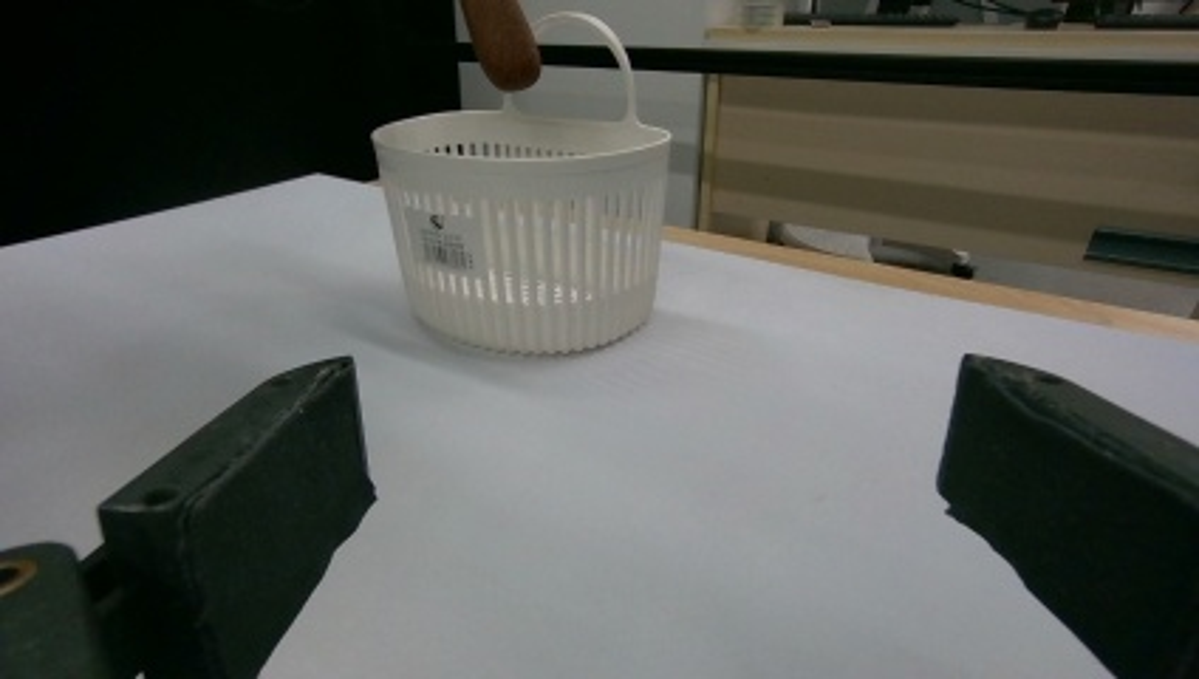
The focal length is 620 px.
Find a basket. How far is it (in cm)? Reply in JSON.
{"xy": [527, 193], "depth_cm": 26.9}
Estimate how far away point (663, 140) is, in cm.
31.4
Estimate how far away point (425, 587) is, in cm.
18.9
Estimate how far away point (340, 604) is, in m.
0.183
